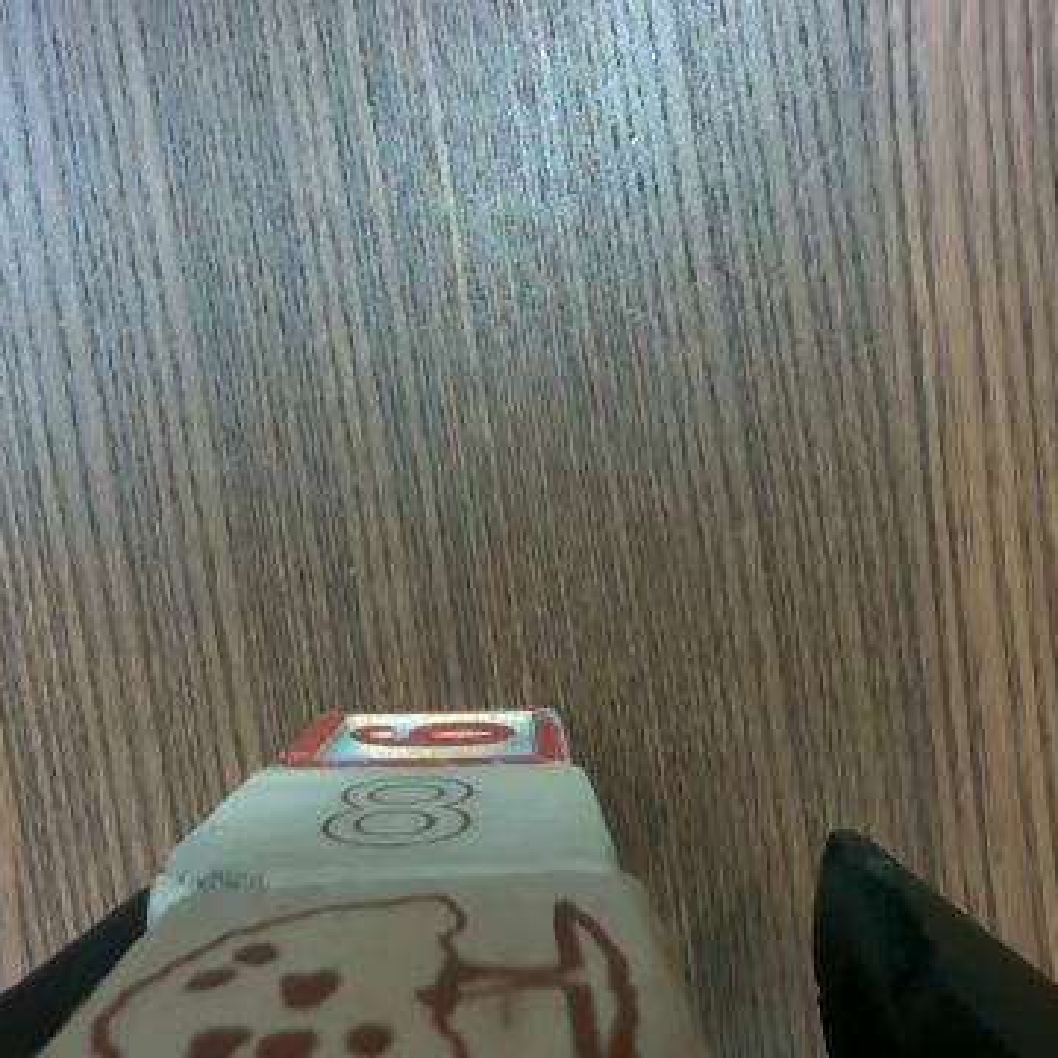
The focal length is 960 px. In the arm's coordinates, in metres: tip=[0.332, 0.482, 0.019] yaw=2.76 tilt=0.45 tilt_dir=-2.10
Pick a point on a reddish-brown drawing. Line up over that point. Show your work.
Reddish-brown drawing: at (348, 997)
Going straight down, the gripper lands at: (528, 801)
Error right in the picture ≈ -0.013 m
Error up in the picture ≈ 0.010 m (as if seen from straight overhead; perspective puts the point's pixel below the landing spot)
Picture right, in the arm's axes = (cos(yaw), sin(yaw)) = (cos(2.76), sin(2.76)) = (-0.928, 0.372)
Picture up, in the arm's axes = (-sin(yaw), cos(yaw)) = (-0.372, -0.928)
Move = error right · picture right + error up · picture up = -0.013 · (-0.928, 0.372) + 0.010 · (-0.372, -0.928) = (0.008, -0.014) m
Goal = tip + move = (0.332, 0.482) + (0.008, -0.014) = (0.340, 0.468) m
Length of the move = √(0.008² + (-0.014)²) = 0.016 m
Already lined up (within 0.02 m)? 0.016 < 0.02, so yes
